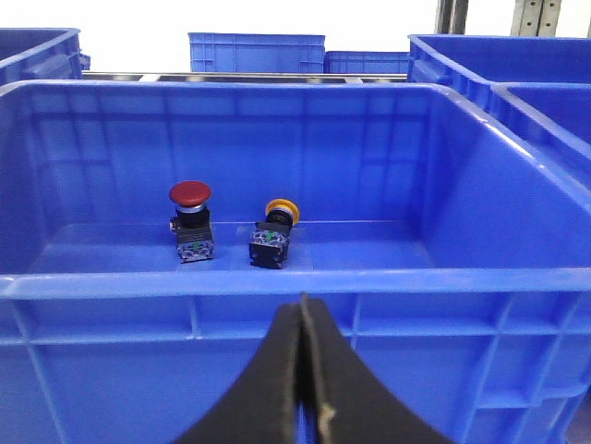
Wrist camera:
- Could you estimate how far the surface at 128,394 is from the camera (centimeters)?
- 20.3 cm
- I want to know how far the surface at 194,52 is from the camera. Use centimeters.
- 105.2 cm
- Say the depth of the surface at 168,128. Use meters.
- 0.438 m
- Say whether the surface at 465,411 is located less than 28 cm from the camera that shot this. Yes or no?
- yes
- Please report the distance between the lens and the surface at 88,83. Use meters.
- 0.417 m
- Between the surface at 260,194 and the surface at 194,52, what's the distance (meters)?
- 0.702 m
